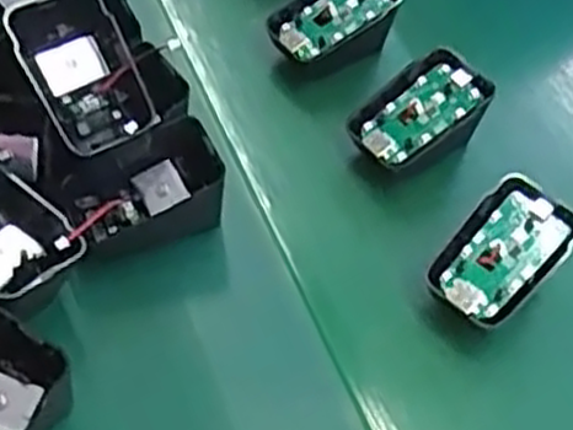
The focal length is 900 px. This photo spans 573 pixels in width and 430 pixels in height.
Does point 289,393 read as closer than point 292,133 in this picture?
Yes

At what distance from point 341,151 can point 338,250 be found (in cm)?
6.2

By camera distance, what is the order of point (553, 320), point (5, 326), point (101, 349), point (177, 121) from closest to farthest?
point (5, 326)
point (101, 349)
point (177, 121)
point (553, 320)

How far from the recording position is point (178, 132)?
1.336 feet

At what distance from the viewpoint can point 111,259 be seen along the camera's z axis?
0.391 metres

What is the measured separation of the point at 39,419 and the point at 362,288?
0.539ft

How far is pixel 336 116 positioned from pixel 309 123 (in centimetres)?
1.7

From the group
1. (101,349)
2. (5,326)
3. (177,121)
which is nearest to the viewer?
(5,326)

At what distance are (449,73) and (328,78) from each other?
7.4 cm

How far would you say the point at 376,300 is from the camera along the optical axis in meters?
0.419

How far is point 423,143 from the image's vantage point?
0.447 m

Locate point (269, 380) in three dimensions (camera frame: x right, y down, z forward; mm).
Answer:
(-7, 69, 371)

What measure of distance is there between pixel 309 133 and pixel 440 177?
0.073m

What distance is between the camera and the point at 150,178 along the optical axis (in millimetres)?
420

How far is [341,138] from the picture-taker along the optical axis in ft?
1.564

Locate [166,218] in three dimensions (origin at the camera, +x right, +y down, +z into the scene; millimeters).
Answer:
(-51, 1, 389)

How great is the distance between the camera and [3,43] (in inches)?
15.89

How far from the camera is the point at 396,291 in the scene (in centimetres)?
42.3

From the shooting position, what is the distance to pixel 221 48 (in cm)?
52.9

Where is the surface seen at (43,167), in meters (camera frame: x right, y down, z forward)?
(-0.105, -0.020, 0.393)

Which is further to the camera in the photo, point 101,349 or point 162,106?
point 162,106

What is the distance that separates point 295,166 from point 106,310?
134mm

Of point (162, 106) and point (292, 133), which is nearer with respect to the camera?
point (162, 106)
